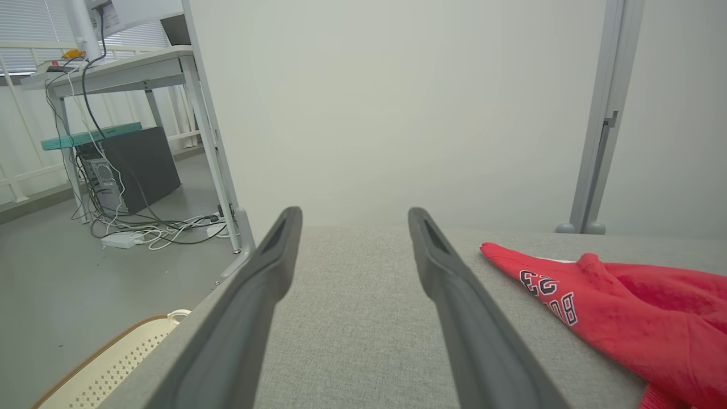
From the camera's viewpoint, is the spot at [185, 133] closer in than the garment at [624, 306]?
No
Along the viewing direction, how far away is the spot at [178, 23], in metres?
Approximately 1.138 metres
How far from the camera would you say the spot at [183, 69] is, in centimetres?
Approximately 92.3 centimetres
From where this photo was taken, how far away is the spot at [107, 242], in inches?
Approximately 49.1 inches
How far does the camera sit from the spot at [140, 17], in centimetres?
Approximately 99.7 centimetres
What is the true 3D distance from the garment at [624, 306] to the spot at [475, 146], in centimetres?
Approximately 48.0 centimetres
